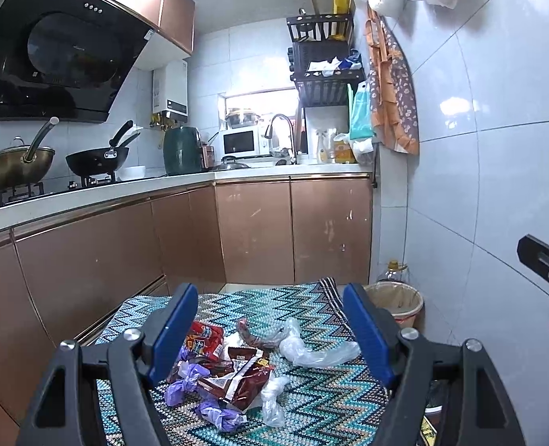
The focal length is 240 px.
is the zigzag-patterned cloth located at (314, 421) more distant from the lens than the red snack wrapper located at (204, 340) No
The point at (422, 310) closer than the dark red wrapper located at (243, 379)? No
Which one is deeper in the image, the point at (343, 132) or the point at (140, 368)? The point at (343, 132)
